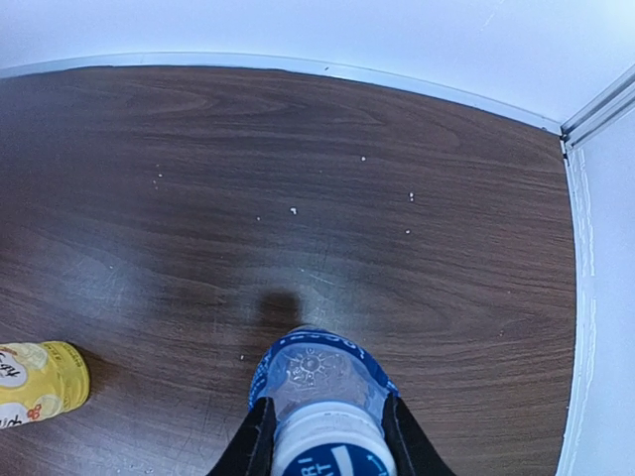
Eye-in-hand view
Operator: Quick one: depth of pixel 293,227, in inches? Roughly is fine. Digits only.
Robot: 12
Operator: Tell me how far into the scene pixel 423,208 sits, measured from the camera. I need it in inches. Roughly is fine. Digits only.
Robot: 12
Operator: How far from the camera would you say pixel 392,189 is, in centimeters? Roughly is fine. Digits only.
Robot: 32
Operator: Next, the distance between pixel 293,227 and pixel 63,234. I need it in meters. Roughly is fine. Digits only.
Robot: 0.24
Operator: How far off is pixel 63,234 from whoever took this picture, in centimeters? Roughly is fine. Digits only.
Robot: 27
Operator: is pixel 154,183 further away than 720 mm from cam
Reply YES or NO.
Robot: NO
